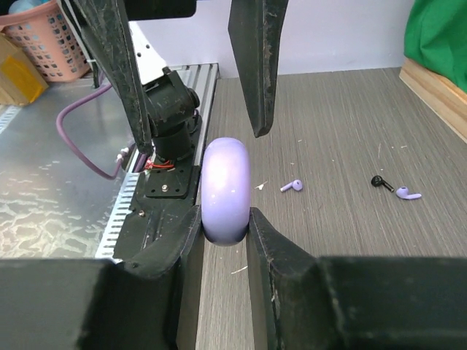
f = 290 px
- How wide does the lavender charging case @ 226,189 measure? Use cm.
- 2.0 cm.
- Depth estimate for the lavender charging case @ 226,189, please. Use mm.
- 112 mm.
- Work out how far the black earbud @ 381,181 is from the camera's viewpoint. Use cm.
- 41.6 cm.
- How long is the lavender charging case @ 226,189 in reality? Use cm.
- 4.6 cm.
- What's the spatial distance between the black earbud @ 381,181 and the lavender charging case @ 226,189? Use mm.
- 377 mm.
